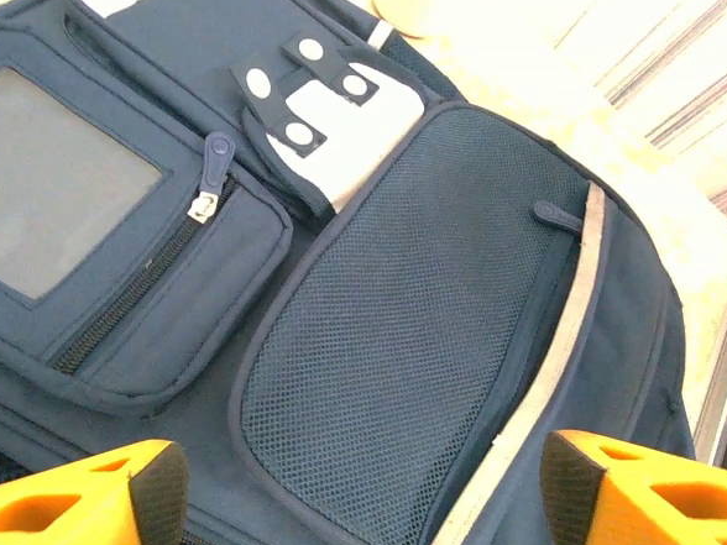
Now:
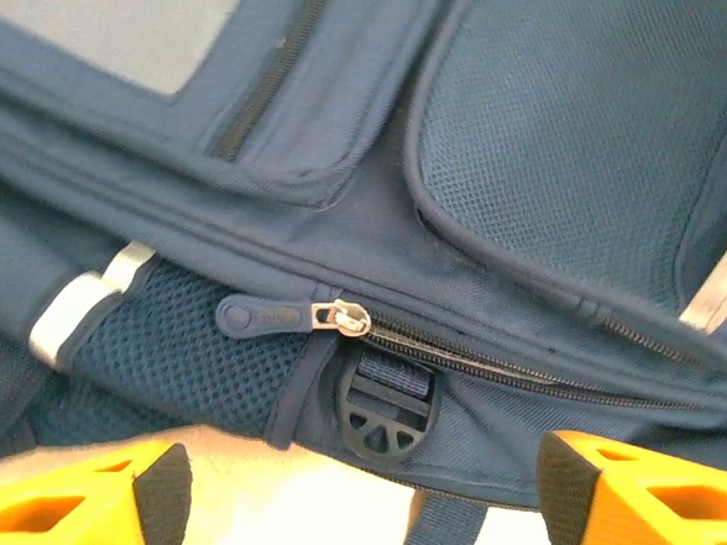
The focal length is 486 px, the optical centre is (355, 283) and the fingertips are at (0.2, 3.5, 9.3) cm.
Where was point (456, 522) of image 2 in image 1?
out of view
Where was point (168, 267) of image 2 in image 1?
out of view
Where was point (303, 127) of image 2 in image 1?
[143, 351]
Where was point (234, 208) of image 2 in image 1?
[61, 417]
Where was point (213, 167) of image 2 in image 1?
[51, 379]
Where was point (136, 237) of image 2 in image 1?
out of view
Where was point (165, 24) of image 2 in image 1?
[46, 232]
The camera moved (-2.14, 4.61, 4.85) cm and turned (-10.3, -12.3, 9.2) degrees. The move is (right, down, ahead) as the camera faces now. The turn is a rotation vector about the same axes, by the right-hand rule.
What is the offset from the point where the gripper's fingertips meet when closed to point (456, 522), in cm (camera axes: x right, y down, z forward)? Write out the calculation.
In image 1: out of view, so can't triangulate
Estimated depth ≈ 18.0 cm
Right of the camera = (x − centre x) × depth / focal length = (456 − 355) × 18.0 / 486 = 3.7 cm
Down from the camera = (y − centre y) × depth / focal length = (522 − 283) × 18.0 / 486 = 8.9 cm
From the fingertips = (right, down, depth) − fingertips = (3.7, 8.9, 18.0) − (0.2, 3.5, 9.3) = (3.5, 5.4, 8.7) cm
Between the fingers? no
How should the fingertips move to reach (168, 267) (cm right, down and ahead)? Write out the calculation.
In image 1: out of view, so can't triangulate
Estimated depth ≈ 14.0 cm
Right of the camera = (x − centre x) × depth / focal length = (168 − 355) × 14.0 / 486 = -5.4 cm
Down from the camera = (y − centre y) × depth / focal length = (267 − 283) × 14.0 / 486 = -0.5 cm
From the fingertips = (right, down, depth) − fingertips = (-5.4, -0.5, 14.0) − (0.2, 3.5, 9.3) = (-5.6, -4.0, 4.7) cm
Between the fingers? no
